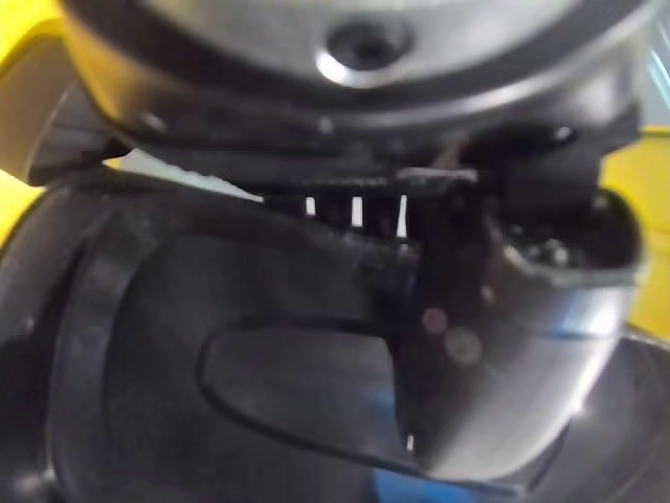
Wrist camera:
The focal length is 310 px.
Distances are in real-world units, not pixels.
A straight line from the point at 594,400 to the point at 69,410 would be 17.8 centimetres long.
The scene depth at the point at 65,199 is 7.0 centimetres.
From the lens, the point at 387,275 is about 9.2 centimetres away.
